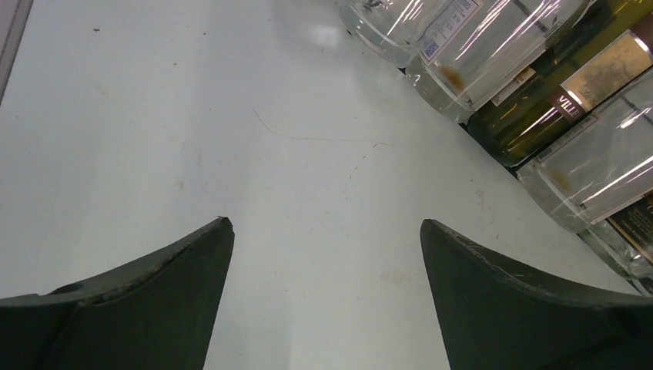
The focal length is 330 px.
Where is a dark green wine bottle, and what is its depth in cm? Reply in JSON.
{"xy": [599, 57], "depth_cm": 28.2}
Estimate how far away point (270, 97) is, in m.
0.358
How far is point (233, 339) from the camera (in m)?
0.308
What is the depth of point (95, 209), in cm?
30.6
